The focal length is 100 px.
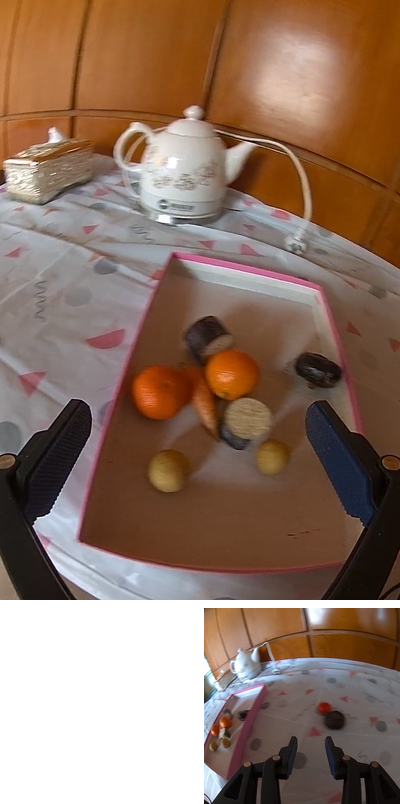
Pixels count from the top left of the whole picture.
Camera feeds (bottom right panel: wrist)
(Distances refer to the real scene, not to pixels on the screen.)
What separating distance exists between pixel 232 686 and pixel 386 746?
0.760m

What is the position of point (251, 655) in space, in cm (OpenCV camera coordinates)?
(-27.0, -26.5, 42.1)

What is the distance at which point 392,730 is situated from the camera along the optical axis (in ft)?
0.468

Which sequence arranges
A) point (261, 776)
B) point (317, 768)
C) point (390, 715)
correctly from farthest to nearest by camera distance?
1. point (390, 715)
2. point (317, 768)
3. point (261, 776)

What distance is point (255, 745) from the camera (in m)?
0.187

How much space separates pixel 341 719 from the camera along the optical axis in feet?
0.573

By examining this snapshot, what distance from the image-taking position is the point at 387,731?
0.145 metres

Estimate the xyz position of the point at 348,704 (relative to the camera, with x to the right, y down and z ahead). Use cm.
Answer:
(11.3, -0.4, 22.5)

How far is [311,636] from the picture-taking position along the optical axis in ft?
1.166

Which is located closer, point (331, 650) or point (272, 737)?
point (272, 737)

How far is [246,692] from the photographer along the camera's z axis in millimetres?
337

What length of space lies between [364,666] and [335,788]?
0.421 meters

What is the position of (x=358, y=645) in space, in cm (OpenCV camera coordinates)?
(22.1, -25.3, 29.4)

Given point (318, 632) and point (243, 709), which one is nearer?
point (243, 709)

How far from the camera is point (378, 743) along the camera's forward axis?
137 millimetres

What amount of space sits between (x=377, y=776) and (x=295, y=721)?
0.190 m

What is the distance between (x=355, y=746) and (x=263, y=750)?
17.9cm

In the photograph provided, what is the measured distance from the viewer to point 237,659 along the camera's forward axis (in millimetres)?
405

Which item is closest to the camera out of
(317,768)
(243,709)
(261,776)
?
(261,776)

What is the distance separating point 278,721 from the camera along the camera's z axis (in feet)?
0.737

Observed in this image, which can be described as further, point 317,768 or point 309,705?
point 309,705

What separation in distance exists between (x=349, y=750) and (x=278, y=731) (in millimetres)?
148

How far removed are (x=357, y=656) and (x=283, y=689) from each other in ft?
1.084
